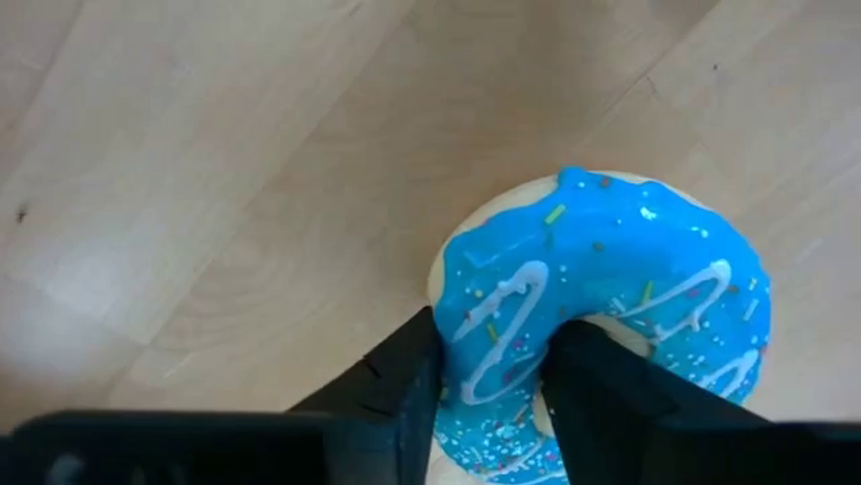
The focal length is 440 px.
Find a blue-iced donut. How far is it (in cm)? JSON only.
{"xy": [607, 282], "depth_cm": 8.0}
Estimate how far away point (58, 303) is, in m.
0.113
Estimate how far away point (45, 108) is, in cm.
9.2
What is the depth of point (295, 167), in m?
0.103
